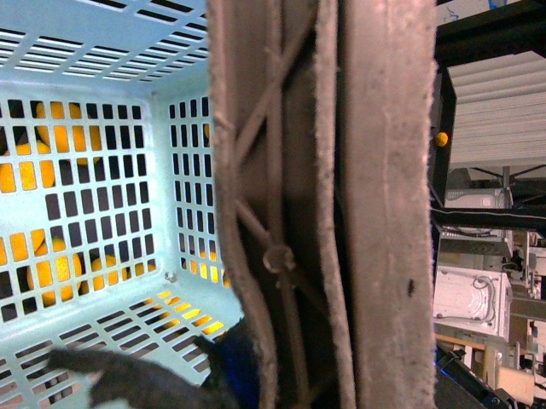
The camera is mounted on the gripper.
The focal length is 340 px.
Prompt: Estimate how far from the lens the surface at (x=188, y=173) is. Report lengths in inches. Write numbers in words.
Response: thirteen inches

Prompt: Tell me the distance from the viewpoint to the surface at (x=135, y=225). Report lengths in inches. Write numbers in words.
Response: fourteen inches

Prompt: Estimate how far from the lens the surface at (x=169, y=302) is. Report lengths in inches. Write numbers in words.
Response: thirteen inches

Prompt: What is the distance between the camera and the surface at (x=124, y=319)? Report lengths in inches. Write numbers in words.
Response: twelve inches

Prompt: Please verify whether the lens is less than 18 inches from the surface at (x=198, y=101).
Response: yes

Prompt: Determine whether the surface at (x=123, y=319) is positioned at a distance of less than 8.4 inches from the camera.
Response: no

Prompt: In three-dimensional space, how far apart are the surface at (x=188, y=173) and the surface at (x=169, y=302)? Report lengths in inches. Write numbers in words.
Response: five inches

